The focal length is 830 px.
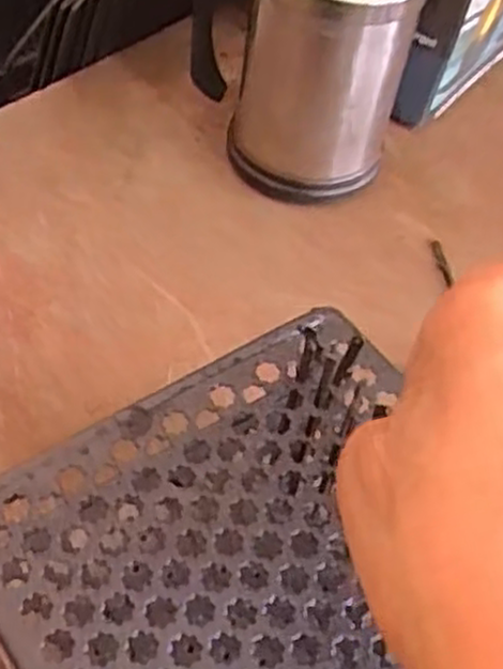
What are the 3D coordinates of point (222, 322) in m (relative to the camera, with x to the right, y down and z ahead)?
(-0.019, -0.007, 0.523)

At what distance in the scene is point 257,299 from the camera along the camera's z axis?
512 mm

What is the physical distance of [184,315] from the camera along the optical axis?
1.708ft

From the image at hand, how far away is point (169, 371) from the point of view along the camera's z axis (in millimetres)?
544

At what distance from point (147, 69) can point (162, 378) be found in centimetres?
19.0

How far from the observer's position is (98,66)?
0.50 metres

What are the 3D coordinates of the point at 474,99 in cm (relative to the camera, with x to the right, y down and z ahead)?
(13.0, -13.6, 50.7)

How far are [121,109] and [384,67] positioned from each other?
152 mm

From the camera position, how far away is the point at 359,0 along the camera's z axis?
0.36 metres

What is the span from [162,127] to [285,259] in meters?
0.10

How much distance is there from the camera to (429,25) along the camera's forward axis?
438 mm

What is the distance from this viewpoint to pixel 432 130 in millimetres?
489

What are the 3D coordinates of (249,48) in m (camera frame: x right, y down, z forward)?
(-0.001, -0.136, 0.411)

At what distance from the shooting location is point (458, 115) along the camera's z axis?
49.7cm

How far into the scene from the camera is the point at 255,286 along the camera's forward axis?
19.94 inches

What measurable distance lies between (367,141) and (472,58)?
3.50 inches
